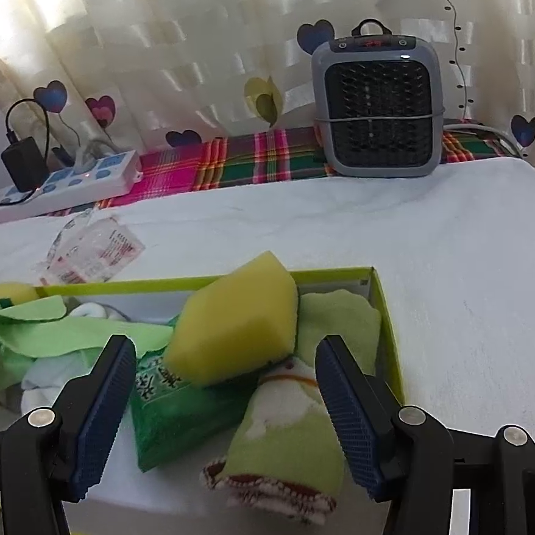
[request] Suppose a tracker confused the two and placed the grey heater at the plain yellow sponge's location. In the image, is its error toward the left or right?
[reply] Left.
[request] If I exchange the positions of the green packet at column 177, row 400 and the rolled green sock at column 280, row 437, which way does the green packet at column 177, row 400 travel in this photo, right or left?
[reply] Right.
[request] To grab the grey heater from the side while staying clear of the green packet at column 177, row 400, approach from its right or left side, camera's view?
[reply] Right.
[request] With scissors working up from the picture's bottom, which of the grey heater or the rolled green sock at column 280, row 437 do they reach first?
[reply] The rolled green sock.
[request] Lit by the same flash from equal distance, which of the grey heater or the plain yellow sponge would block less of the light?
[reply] The plain yellow sponge.
